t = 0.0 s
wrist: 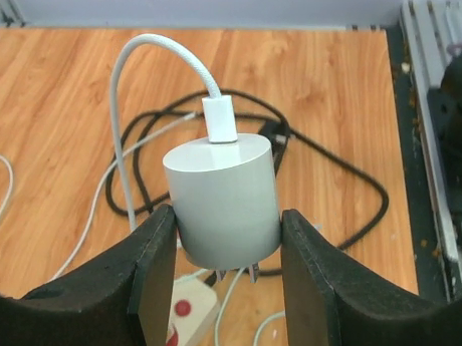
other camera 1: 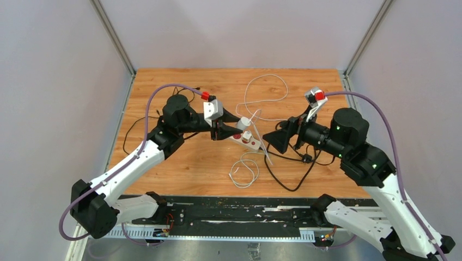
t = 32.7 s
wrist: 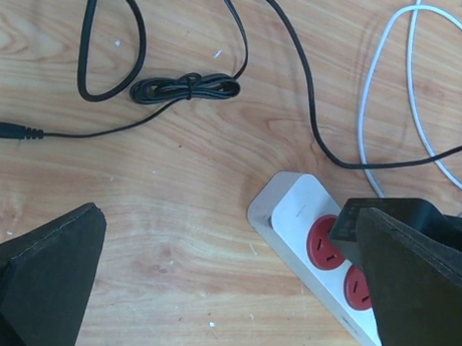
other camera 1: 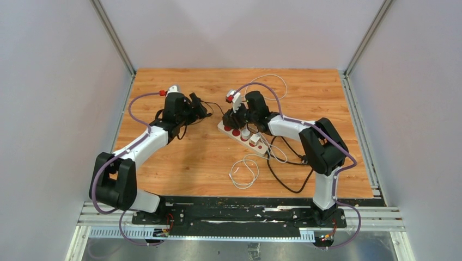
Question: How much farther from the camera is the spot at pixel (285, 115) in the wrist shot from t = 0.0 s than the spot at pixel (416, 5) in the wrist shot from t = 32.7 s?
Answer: 23.6 cm

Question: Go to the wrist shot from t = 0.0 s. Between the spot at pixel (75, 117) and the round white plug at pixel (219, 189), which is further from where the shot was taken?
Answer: The spot at pixel (75, 117)

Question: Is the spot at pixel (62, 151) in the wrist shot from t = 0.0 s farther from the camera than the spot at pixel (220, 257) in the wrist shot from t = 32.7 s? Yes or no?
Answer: Yes

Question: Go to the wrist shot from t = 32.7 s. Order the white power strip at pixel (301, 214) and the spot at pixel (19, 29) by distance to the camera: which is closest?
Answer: The spot at pixel (19, 29)

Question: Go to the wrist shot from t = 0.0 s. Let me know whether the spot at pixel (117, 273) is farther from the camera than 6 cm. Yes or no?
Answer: Yes

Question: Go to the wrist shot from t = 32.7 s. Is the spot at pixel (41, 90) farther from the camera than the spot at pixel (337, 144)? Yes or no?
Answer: No

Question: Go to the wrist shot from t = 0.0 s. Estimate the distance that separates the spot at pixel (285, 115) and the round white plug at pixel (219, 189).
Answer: Around 47.7 cm

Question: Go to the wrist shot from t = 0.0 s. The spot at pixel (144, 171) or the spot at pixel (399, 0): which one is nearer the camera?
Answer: The spot at pixel (144, 171)

